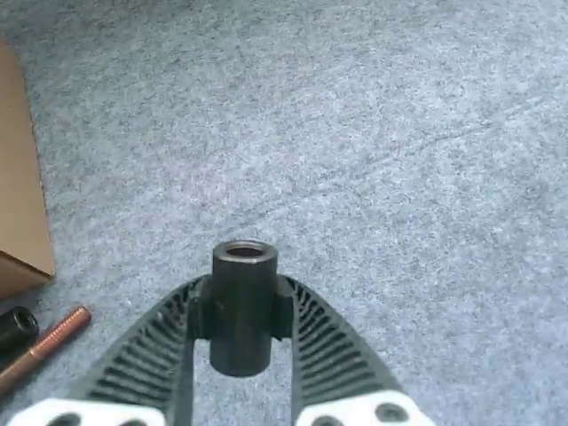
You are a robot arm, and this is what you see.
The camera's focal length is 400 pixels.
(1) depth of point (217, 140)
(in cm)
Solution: Its depth is about 23.8 centimeters.
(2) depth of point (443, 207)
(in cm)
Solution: Its depth is about 20.5 centimeters.
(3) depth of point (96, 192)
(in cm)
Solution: Its depth is about 23.2 centimeters.
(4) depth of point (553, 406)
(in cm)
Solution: Its depth is about 16.2 centimeters.
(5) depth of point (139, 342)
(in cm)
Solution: Its depth is about 9.3 centimeters.
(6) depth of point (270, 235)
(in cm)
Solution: Its depth is about 20.9 centimeters.
